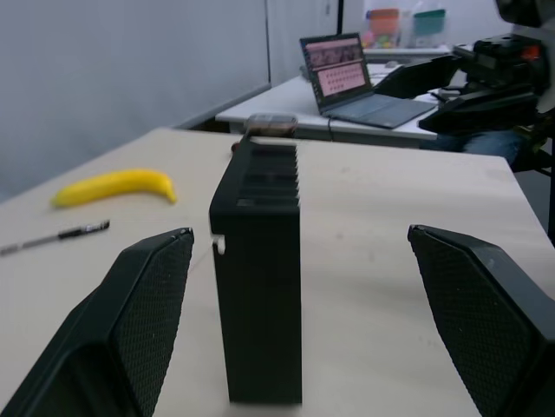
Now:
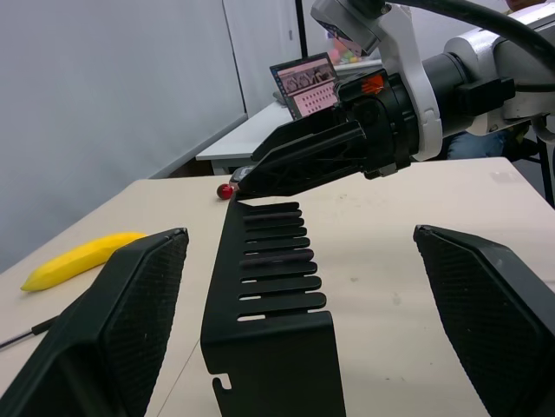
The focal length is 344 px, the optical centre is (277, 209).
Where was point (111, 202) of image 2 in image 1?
[132, 144]
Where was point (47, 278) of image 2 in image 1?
[72, 197]
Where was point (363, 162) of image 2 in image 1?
moved
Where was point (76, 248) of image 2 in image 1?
[100, 177]
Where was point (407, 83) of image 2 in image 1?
moved
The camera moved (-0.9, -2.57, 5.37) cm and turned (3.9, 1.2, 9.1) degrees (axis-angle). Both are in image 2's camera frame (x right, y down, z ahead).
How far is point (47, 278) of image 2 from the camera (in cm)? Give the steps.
Same point in image 1: (72, 197)
Lens distortion: small
Corrected for the turn = (72, 197) rotated by (-3.9, -1.2, -9.1) degrees = (64, 254)
Shift in y = 254 − 278 = -24 px
Pixels from centre = 254 − 209 = 45 px
Depth = (focal length × move down − pixels from centre × move ahead) ÷ shift = (344 × (-2.57) − 45 × 5.37) ÷ (-24) = (-884.08 − 241.65) ÷ (-24) = -1125.73 ÷ (-24) = 46.9 cm
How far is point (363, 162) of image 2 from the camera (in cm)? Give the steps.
Same point in image 1: it moved, so can't triangulate
Depth ≈ 17.6 cm
